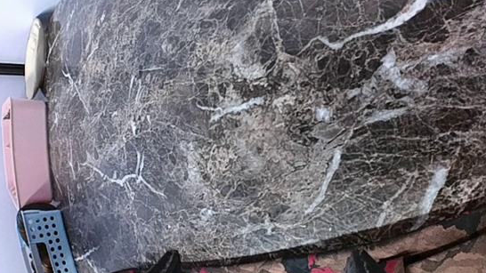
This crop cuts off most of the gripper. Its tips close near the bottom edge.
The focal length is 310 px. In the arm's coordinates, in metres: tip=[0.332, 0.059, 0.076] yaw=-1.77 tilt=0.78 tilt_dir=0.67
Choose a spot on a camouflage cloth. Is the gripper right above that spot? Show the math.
Camouflage cloth: pixel (481, 267)
Spot straight below the gripper: (344, 214)
Offset right in the picture ≈ 0.072 m
Offset up in the picture ≈ -0.017 m
Picture right, in the arm's axes = (cos(yaw), sin(yaw)) = (cos(-1.77), sin(-1.77)) = (-0.198, -0.980)
Picture up, in the arm's axes = (-sin(yaw), cos(yaw)) = (0.980, -0.198)
Move = offset right × picture right + offset up × picture up = 0.072 × (-0.198, -0.980) + (-0.017) × (0.980, -0.198) = (-0.031, -0.067) m
Goal = tip + move = (0.332, 0.059) + (-0.031, -0.067) = (0.301, -0.008) m
Distance to move = √((-0.031)² + (-0.067)²) = 0.074 m
Lined up (within 0.02 m)? 0.074 ≥ 0.02, so no
